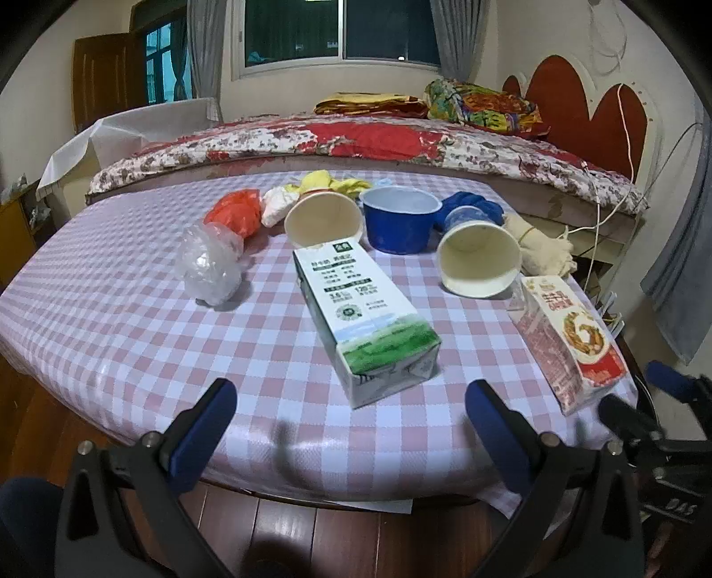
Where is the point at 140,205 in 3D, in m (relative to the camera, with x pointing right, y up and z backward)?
(-0.475, 0.224, -0.465)

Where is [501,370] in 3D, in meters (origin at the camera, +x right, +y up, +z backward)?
(0.108, -0.047, -0.167)

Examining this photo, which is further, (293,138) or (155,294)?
(293,138)

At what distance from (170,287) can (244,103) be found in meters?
2.188

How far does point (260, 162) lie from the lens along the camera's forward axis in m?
0.549

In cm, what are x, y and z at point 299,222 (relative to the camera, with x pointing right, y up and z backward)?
(-4.6, 7.7, -25.0)

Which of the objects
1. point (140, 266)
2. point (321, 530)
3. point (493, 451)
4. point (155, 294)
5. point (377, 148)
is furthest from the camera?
point (377, 148)

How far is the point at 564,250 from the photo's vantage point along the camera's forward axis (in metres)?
0.214

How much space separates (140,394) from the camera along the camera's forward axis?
153 millimetres

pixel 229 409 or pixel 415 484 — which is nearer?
pixel 229 409

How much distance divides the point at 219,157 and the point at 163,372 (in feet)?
1.865

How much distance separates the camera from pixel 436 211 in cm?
24.6

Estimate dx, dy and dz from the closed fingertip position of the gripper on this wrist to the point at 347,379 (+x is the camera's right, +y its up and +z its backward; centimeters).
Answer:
(0.0, -0.6, -1.1)

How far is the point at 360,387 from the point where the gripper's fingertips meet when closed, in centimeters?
1.4

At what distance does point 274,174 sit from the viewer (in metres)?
0.522

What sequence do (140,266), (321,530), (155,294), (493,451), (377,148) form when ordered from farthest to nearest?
(377,148)
(321,530)
(140,266)
(155,294)
(493,451)

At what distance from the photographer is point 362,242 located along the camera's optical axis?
297 millimetres

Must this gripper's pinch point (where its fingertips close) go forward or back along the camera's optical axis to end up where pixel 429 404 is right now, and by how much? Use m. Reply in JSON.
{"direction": "forward", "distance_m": 0.021}

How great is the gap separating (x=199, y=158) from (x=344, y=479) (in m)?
0.711

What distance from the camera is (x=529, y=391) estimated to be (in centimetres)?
15.0

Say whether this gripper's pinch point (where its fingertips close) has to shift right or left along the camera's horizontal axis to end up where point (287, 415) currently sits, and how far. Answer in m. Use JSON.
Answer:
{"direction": "left", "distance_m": 0.036}

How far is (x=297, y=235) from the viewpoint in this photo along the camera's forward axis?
0.257 m

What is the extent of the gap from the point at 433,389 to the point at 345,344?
2.62 inches

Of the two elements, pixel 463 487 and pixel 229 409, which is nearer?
pixel 229 409

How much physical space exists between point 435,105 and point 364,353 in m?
1.625

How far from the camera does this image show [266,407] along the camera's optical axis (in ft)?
0.507

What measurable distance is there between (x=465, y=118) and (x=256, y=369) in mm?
1469
